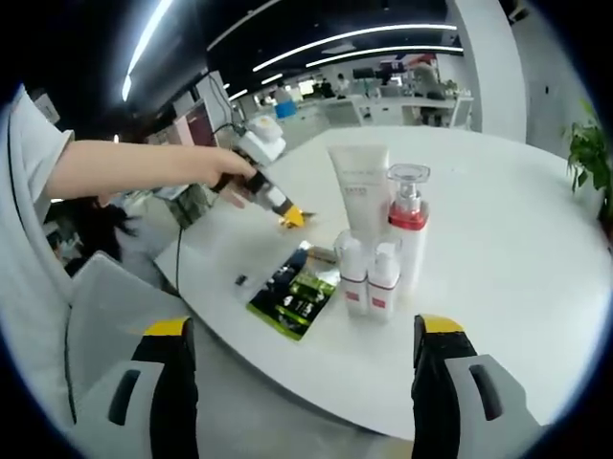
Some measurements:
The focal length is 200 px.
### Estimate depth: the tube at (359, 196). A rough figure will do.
about 20cm

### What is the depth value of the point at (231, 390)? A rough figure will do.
about 20cm

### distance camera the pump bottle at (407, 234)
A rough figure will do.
about 17cm

